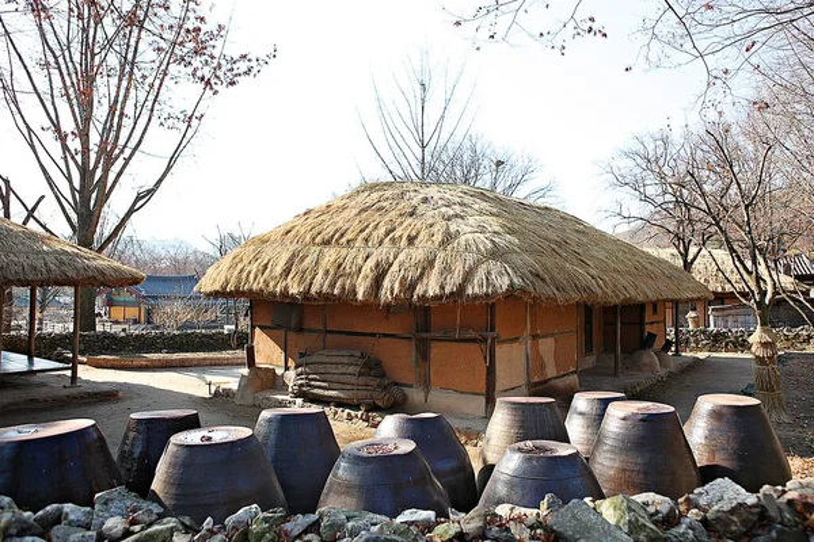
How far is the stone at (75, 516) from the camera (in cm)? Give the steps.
Edges: (62, 514), (92, 519)
Real size ~ 13.5 cm
Apparent size = sqrt((92 - 62)**2 + (519 - 514)**2) = 30 px
Focal length ~ 590 px
Depth = focal length * real size / apparent size = 590 * 13.5 / 30 = 265.5 cm
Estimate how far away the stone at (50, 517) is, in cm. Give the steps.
Edges: (35, 522), (63, 505)
Real size ~ 14.5 cm
Apparent size = sqrt((63 - 35)**2 + (522 - 505)**2) = 33 px
Depth = focal length * real size / apparent size = 590 * 14.5 / 33 = 259.2 cm
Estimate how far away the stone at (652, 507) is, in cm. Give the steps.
Edges: (644, 492), (673, 524)
Real size ~ 21.9 cm
Apparent size = sqrt((673 - 644)**2 + (524 - 492)**2) = 43 px
Depth = focal length * real size / apparent size = 590 * 21.9 / 43 = 300.5 cm
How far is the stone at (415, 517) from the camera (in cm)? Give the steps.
Edges: (397, 516), (436, 520)
Real size ~ 18.1 cm
Apparent size = sqrt((436 - 397)**2 + (520 - 516)**2) = 39 px
Depth = focal length * real size / apparent size = 590 * 18.1 / 39 = 273.8 cm
